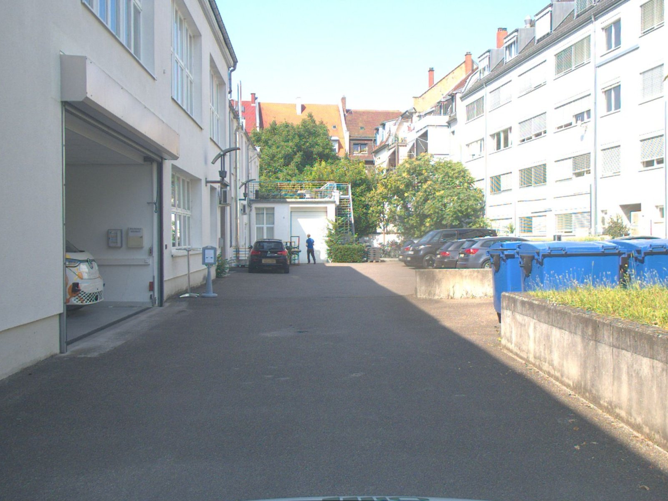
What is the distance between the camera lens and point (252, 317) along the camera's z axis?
1356 cm

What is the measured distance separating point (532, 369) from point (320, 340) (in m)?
3.85

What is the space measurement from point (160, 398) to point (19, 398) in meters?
1.42

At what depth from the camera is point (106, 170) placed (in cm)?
1504

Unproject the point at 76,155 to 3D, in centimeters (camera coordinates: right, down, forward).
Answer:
(-480, -168, 1261)

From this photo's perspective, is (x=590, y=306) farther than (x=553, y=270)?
No

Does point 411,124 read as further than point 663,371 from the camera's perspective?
Yes

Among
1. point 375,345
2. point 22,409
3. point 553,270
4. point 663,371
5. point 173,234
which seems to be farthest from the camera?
point 173,234

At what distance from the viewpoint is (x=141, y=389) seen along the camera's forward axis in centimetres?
716

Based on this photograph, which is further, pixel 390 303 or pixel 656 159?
pixel 656 159

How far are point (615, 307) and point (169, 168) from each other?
11.6 m

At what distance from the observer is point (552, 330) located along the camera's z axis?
720 centimetres

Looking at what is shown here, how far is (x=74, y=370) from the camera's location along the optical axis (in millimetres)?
8142

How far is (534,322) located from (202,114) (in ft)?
50.6

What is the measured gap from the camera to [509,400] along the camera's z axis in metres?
6.37

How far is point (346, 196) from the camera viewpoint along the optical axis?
53.0m

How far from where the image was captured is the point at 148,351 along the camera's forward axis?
32.0ft

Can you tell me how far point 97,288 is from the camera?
43.8 ft

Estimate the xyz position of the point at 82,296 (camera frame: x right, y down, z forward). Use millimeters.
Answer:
(-4716, 820, 12694)

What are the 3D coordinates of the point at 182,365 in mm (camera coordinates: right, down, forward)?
(-1908, 1377, 8513)

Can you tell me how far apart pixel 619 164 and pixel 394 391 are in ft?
102

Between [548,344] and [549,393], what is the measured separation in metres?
1.03

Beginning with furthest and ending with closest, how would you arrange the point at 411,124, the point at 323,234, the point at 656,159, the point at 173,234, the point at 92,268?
1. the point at 411,124
2. the point at 323,234
3. the point at 656,159
4. the point at 173,234
5. the point at 92,268
